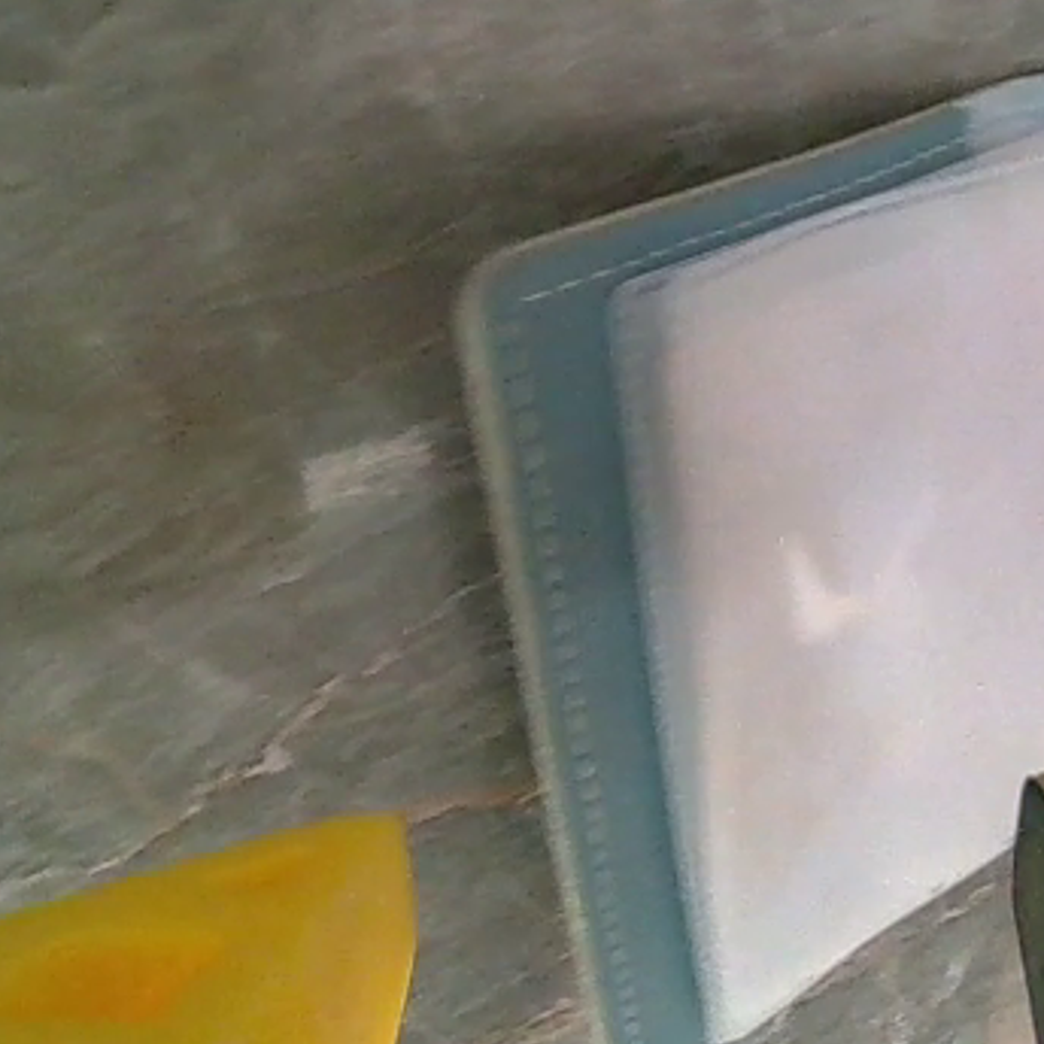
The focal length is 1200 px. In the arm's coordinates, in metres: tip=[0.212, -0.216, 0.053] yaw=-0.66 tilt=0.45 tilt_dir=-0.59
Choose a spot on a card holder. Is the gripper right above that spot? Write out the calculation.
Card holder: pixel (578, 368)
Spot straight below the gripper: (581, 637)
Error right in the image ≈ 0.002 m
Error up in the image ≈ 0.028 m
Image right, in the arm's axes = (cos(yaw), sin(yaw)) = (cos(-0.66), sin(-0.66)) = (0.790, -0.613)
Image up, in the arm's axes = (-sin(yaw), cos(yaw)) = (0.613, 0.790)
Move = error right × image right + error up × image up = 0.002 × (0.790, -0.613) + 0.028 × (0.613, 0.790) = (0.019, 0.021) m
Target = tip + move = (0.212, -0.216) + (0.019, 0.021) = (0.231, -0.195) m
Distance to move = √(0.019² + 0.021²) = 0.028 m
Lined up (within 0.02 m)? 0.028 ≥ 0.02, so no
